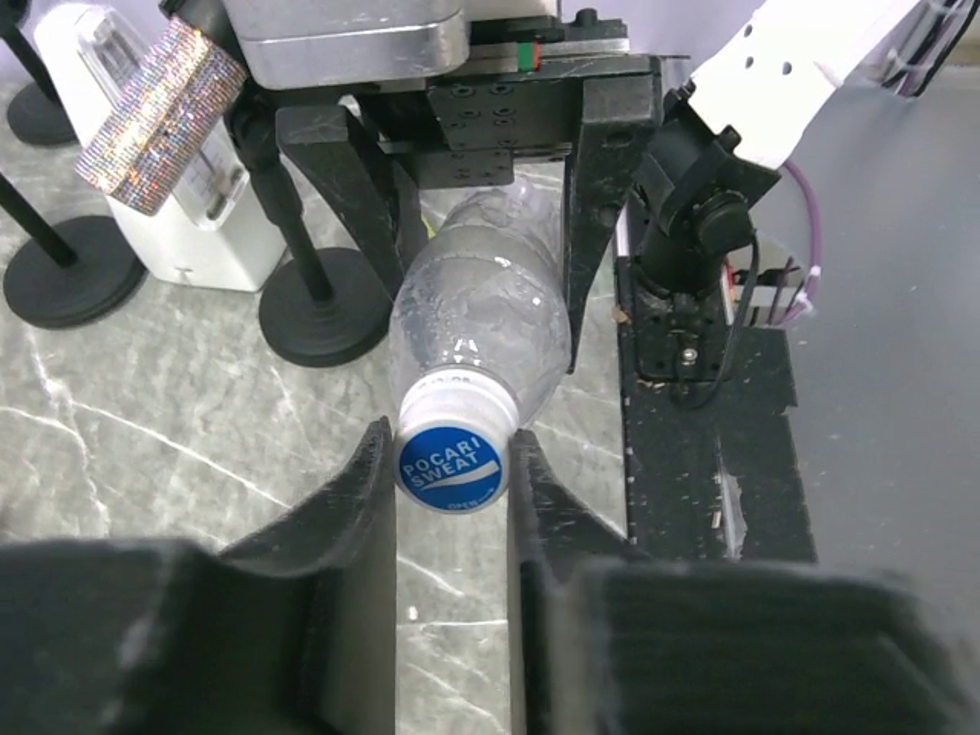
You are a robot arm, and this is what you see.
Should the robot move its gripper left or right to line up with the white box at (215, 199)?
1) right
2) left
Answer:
2)
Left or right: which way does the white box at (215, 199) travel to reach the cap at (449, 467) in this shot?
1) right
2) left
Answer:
1)
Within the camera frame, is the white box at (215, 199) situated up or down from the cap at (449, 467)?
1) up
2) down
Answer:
1)
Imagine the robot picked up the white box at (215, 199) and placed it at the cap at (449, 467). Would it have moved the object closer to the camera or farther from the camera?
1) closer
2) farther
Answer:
1)
